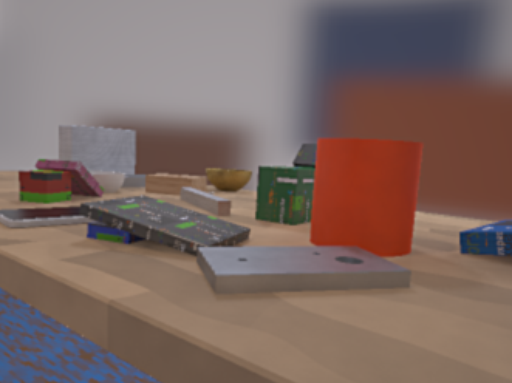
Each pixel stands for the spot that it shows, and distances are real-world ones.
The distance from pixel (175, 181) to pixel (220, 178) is 11.3 centimeters.
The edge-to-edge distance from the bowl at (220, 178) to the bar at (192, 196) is 13.7 centimeters.
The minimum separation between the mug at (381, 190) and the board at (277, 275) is 1.9 centimeters.
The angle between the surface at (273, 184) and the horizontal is 90°.
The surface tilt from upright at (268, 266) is 89°.
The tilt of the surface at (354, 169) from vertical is 0°.
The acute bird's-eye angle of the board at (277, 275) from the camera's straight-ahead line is 73°.
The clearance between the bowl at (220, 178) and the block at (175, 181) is 4.2 centimeters.
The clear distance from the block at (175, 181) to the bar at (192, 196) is 3.7 centimeters.
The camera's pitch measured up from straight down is 85°.
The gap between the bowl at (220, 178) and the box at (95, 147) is 18.8 centimeters.
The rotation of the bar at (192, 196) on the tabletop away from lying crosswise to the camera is 64°.
